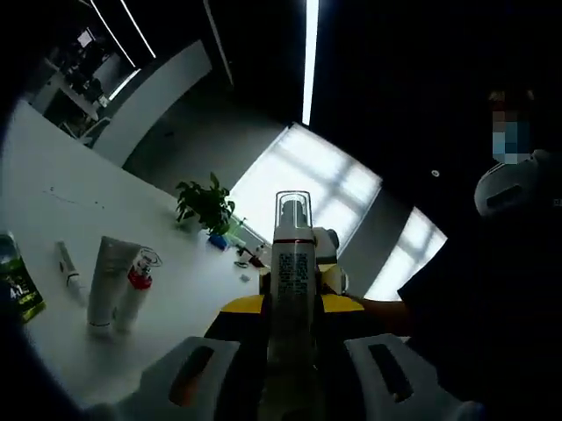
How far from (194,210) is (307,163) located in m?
2.119

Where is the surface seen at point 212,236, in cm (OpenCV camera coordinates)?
(-49.4, 18.0, 119.1)

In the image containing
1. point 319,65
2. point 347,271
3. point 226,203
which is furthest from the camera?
point 347,271

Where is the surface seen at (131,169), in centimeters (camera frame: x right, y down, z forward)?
(-303.8, -80.0, 268.3)

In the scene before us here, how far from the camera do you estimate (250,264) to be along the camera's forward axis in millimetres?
1424

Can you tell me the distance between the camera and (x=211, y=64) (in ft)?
7.560

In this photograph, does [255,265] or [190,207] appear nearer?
[190,207]

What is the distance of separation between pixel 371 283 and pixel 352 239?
0.731m

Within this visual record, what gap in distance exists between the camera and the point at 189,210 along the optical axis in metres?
0.942

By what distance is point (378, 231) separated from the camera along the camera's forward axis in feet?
8.091

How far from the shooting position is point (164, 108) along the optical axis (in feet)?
7.290

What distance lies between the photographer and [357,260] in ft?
7.815

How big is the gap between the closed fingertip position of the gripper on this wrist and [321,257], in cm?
12.0

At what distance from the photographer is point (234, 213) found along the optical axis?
2.591m

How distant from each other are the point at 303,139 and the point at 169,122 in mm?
2694

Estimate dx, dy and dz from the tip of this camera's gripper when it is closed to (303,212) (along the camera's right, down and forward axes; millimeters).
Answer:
(15, -49, 1)

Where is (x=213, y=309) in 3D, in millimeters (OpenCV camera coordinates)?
(-216, 303, 480)

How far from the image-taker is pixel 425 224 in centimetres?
245.9

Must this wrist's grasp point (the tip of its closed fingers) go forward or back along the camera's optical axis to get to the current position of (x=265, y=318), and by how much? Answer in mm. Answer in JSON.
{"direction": "back", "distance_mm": 36}

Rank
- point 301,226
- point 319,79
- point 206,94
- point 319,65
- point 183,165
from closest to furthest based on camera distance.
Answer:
point 301,226 < point 319,65 < point 319,79 < point 183,165 < point 206,94

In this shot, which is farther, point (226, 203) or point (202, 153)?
point (202, 153)

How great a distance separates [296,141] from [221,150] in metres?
1.218

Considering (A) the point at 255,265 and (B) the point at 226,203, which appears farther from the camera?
(A) the point at 255,265

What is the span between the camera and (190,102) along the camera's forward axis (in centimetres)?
306.4

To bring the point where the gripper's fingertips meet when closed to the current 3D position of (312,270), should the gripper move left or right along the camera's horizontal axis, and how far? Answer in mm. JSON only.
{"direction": "right", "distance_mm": 19}

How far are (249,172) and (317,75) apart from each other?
1.699 metres

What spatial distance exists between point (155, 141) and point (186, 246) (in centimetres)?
327.8
